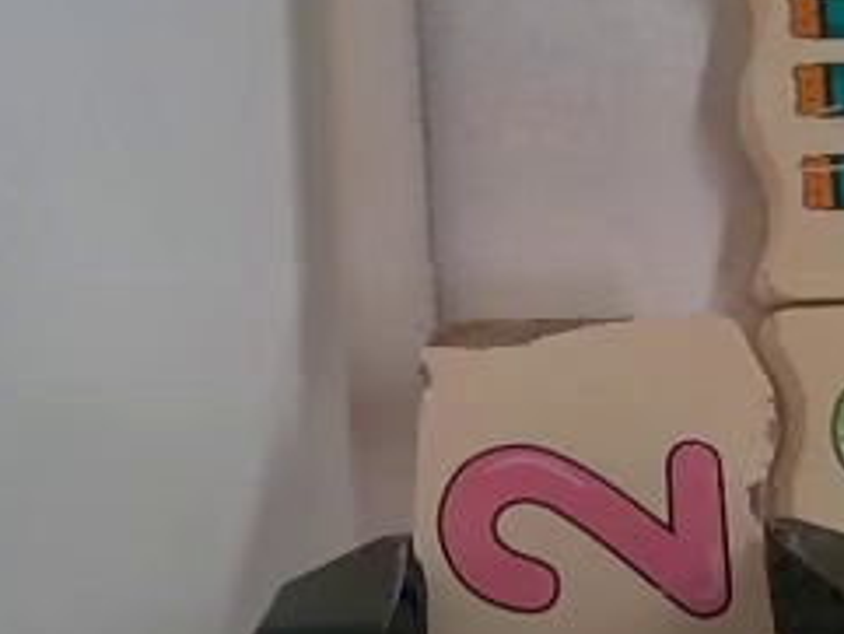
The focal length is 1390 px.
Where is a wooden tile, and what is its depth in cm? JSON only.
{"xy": [593, 457], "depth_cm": 10.0}
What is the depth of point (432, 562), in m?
0.097
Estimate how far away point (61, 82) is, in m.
0.121
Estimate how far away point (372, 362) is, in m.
0.119
